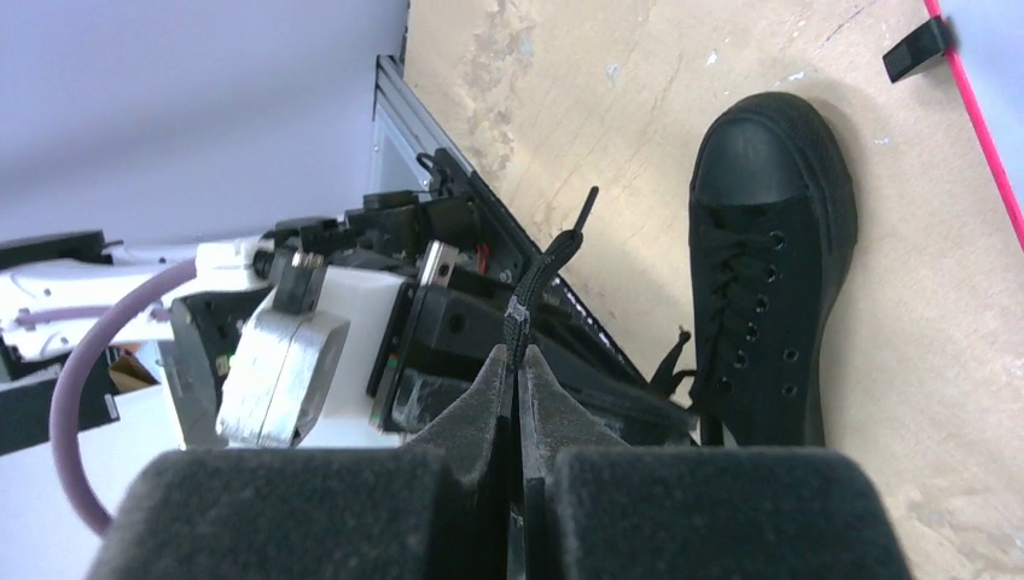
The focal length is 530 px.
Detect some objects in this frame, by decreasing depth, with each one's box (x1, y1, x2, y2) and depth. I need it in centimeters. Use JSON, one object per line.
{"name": "black sneaker", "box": [690, 93, 857, 445], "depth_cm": 25.4}
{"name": "black binder clip", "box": [883, 16, 954, 83], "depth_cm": 19.8}

